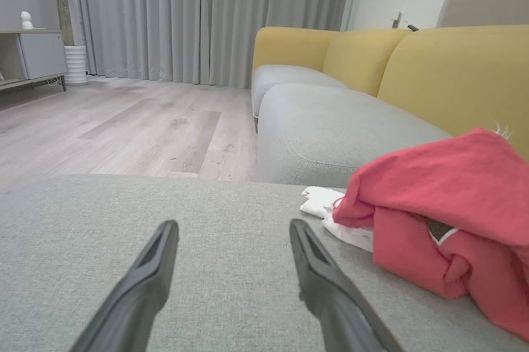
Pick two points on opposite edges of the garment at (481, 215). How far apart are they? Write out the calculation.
Real size: about 12.3 cm
Endpoints: (440, 296), (515, 150)
Size in pixels = sqrt((515 - 440)^2 + (296 - 150)^2) = 164 px
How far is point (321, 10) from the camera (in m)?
2.987
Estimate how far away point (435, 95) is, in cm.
100.7
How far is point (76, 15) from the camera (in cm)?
297.5
